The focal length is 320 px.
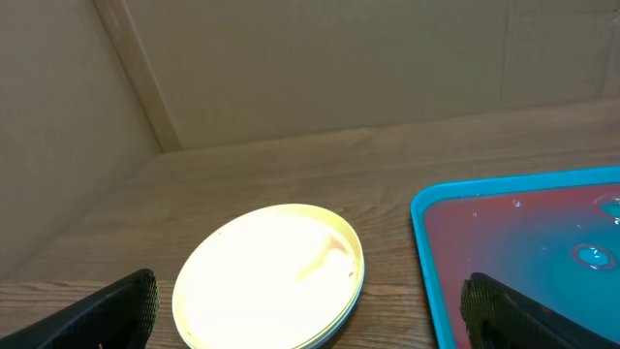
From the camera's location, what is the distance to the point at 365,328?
0.260 m

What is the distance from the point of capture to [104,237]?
0.476 metres

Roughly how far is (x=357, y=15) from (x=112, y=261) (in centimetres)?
52.6

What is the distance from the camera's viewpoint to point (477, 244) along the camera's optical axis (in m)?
0.307

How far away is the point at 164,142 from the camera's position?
2.444ft

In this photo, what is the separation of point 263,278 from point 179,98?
50.0 centimetres

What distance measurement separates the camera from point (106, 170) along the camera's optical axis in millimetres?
631

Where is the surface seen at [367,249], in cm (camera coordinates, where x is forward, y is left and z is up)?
(33.7, -6.0, -7.9)

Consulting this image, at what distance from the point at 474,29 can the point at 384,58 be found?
14.6 cm

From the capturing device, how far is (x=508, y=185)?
1.177 ft

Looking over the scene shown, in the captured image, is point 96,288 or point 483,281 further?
point 96,288

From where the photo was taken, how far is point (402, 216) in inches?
14.57

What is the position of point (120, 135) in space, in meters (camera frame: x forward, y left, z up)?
(0.674, 0.411, 0.087)

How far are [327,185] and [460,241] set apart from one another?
20.4 cm

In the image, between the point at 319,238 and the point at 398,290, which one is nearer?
the point at 398,290

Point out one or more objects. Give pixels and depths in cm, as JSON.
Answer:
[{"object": "cardboard wall", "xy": [338, 67], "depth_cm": 57.4}]

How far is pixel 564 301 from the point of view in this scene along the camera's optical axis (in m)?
0.241

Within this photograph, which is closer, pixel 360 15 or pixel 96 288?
pixel 96 288
